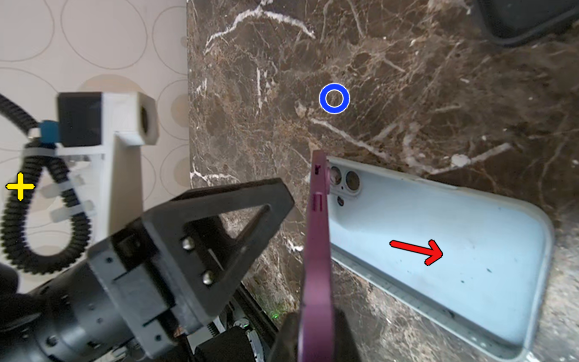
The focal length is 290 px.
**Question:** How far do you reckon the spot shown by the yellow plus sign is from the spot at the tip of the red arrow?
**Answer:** Roughly 9.4 inches in a straight line.

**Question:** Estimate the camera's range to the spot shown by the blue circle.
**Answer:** 8.3 inches, roughly.

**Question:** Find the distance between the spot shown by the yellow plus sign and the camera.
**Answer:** I'd estimate 6.9 inches.

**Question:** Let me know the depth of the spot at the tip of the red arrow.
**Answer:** Its depth is about 6.3 inches.

